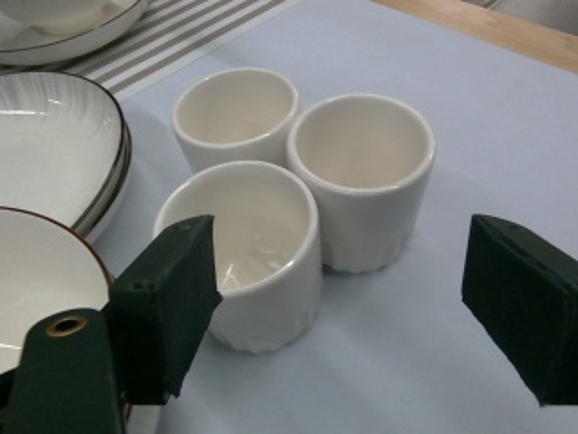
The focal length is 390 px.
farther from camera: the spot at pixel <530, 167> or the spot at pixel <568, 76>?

spot at pixel <568, 76>

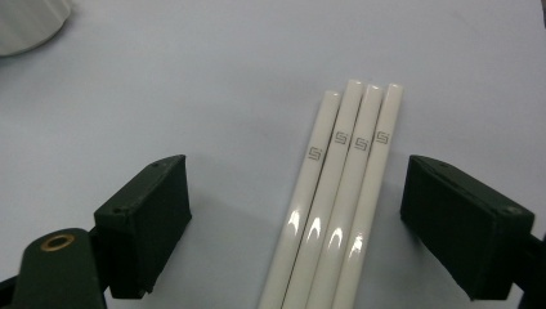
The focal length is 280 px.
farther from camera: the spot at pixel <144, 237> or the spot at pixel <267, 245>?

spot at pixel <267, 245>

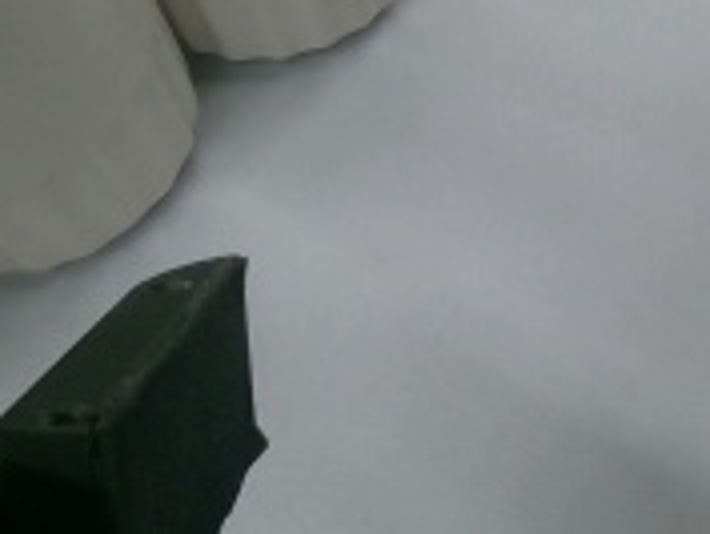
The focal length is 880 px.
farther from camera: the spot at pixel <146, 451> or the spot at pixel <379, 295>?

spot at pixel <379, 295>

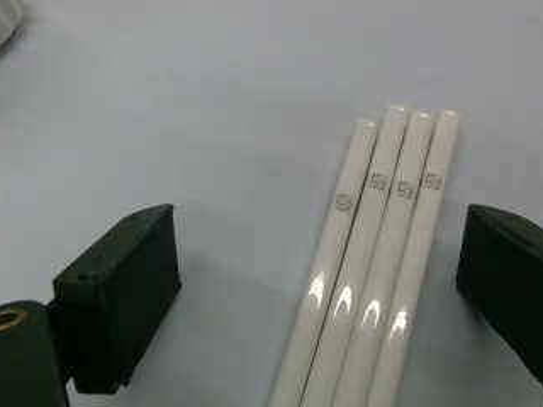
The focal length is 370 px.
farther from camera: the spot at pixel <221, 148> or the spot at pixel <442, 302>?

spot at pixel <221, 148>

